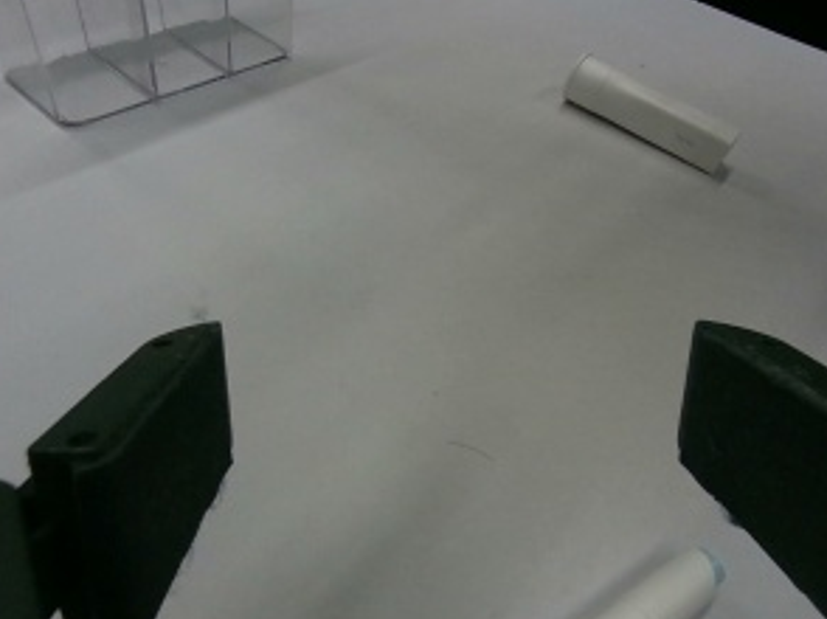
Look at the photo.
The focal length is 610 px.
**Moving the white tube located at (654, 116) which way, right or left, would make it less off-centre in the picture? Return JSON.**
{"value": "left"}

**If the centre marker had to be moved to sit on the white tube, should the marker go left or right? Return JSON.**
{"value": "right"}

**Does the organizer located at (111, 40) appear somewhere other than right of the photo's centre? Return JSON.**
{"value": "yes"}

